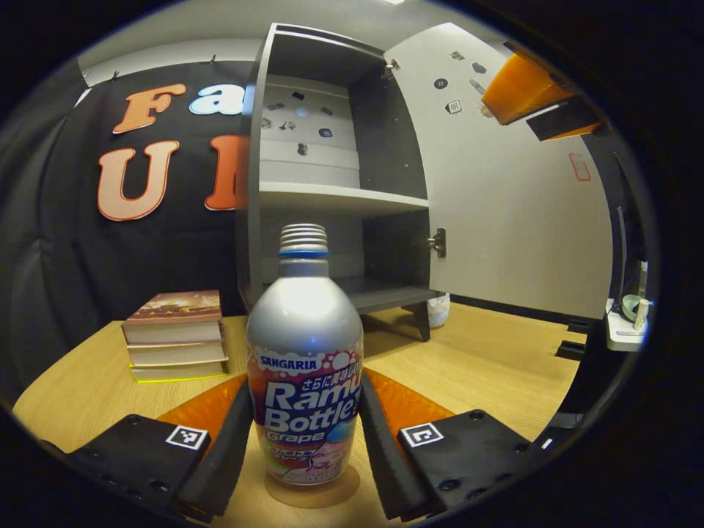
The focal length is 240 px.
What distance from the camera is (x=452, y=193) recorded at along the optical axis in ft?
1.329

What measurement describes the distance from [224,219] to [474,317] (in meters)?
0.841

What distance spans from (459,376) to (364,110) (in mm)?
827

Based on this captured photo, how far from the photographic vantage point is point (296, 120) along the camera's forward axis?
576 mm

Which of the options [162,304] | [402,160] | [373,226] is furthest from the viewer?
[373,226]

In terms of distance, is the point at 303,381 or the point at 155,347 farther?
the point at 155,347

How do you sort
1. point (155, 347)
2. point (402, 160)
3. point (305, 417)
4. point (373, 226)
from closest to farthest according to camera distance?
1. point (305, 417)
2. point (155, 347)
3. point (402, 160)
4. point (373, 226)

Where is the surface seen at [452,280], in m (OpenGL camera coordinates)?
(0.194, -0.034, -0.421)

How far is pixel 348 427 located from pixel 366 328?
0.485 meters

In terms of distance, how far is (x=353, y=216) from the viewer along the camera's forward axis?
23.56 inches

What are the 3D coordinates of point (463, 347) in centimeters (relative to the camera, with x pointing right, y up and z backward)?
(25.6, -20.2, -45.1)

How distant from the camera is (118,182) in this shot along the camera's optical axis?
1.387ft

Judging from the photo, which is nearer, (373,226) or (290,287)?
(290,287)

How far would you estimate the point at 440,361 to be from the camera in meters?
0.401

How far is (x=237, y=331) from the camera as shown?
53.1cm

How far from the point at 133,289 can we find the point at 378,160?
0.879 meters

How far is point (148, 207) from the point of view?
499 mm

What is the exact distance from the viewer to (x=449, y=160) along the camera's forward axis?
0.394m

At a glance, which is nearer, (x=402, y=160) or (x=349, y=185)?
(x=402, y=160)

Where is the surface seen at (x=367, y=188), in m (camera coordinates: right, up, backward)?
(0.054, 0.249, -0.660)

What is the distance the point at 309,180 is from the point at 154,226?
0.505 meters

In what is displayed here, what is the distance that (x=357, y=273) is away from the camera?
0.681 m

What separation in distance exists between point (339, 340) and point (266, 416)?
0.204ft
